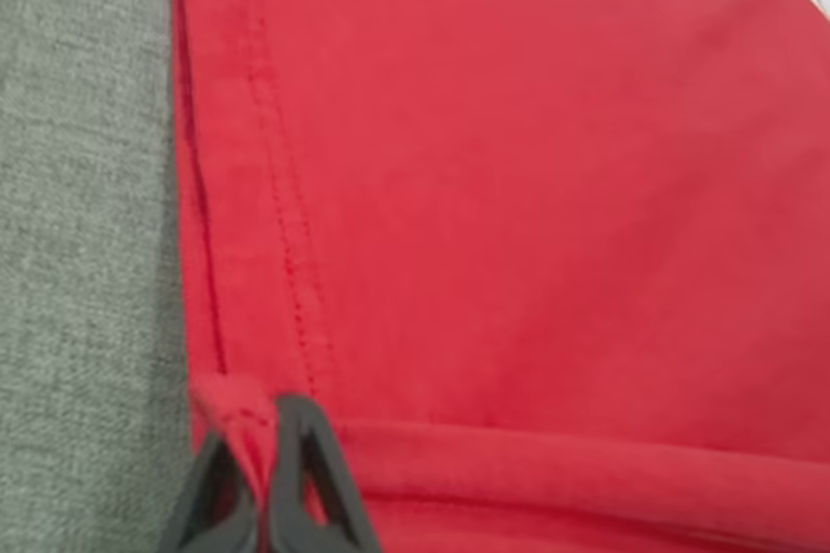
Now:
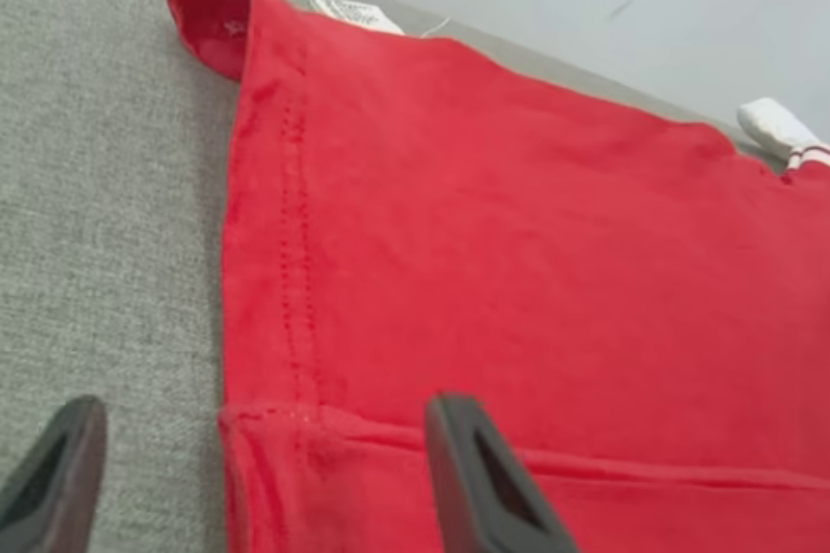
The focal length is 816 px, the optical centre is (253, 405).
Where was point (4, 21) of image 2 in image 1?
out of view
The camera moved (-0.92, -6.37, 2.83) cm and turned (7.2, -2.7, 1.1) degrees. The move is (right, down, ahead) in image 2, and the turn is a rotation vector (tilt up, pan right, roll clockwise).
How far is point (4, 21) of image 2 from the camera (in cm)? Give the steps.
In image 1: out of view, so can't triangulate
Depth by eye ≈ 20.4 cm
